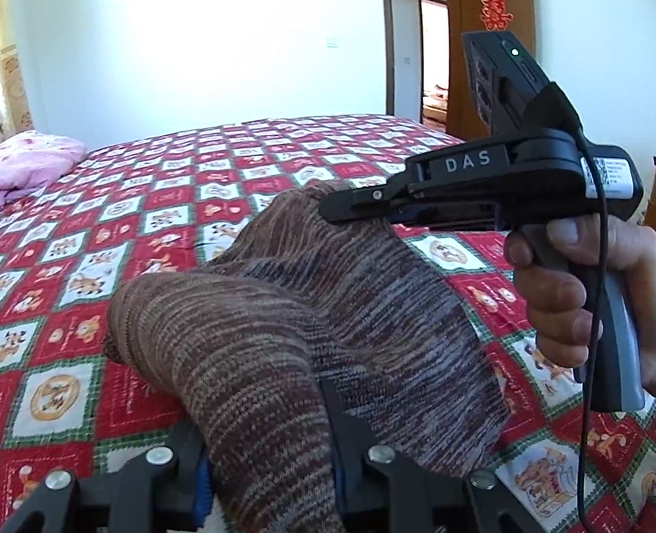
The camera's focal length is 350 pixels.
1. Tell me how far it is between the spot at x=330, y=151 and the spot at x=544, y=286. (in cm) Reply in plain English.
A string stretched from the spot at x=330, y=151 to the spot at x=544, y=286 would measure 77.1 cm.
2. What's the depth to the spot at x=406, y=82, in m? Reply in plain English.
The spot at x=406, y=82 is at a depth of 4.025 m.
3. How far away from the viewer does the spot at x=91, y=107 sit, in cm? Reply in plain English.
Looking through the camera, the spot at x=91, y=107 is about 168.2 cm away.
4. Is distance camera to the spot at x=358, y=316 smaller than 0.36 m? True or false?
True.
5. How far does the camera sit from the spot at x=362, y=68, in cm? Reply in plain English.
From the viewpoint of this photo, the spot at x=362, y=68 is 227.5 cm away.
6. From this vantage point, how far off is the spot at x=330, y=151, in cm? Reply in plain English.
From where the picture was taken, the spot at x=330, y=151 is about 84.7 cm away.
